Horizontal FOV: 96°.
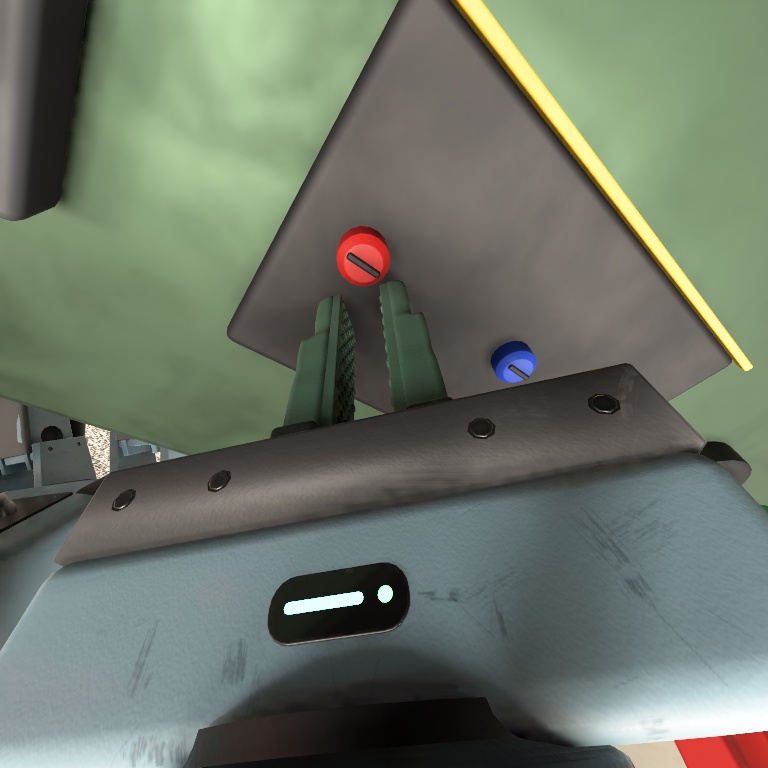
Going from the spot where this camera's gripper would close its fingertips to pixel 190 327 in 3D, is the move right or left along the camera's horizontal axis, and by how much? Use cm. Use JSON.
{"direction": "left", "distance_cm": 8.9}

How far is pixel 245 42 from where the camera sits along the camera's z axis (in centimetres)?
10.7

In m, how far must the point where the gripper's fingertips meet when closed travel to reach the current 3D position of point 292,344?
0.039

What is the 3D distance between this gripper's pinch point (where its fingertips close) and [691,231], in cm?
15.3

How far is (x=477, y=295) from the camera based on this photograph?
148 millimetres

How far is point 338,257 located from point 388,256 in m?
0.018

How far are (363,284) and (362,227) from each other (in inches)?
0.79

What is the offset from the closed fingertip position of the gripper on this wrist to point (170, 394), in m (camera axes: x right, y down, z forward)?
(-0.117, 0.039, 0.051)

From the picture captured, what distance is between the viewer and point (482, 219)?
128 mm

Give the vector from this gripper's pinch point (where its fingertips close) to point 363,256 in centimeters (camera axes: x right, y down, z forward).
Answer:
(0.0, -1.3, -2.6)

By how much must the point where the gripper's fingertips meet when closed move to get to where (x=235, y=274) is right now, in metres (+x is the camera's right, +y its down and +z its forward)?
(-0.060, -0.017, 0.006)

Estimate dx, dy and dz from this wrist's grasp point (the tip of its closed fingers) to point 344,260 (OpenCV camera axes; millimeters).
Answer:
(-7, -12, -26)

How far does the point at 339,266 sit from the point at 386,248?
0.018 m

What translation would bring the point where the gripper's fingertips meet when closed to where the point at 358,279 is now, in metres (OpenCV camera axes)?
(-0.002, -0.007, -0.021)

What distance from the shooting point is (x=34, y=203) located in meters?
0.117

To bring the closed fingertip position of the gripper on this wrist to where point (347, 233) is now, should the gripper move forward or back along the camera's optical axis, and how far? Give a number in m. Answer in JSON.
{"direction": "back", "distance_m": 0.024}

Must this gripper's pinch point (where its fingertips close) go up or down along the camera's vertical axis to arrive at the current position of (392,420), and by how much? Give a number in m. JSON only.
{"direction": "down", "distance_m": 0.040}

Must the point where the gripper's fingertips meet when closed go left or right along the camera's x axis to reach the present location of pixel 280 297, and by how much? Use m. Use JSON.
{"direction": "left", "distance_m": 0.036}

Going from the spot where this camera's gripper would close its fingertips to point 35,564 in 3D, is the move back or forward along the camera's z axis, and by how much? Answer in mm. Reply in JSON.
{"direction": "forward", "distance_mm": 165}

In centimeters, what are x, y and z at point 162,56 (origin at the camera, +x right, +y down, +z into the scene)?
(-7.0, -10.3, 10.8)
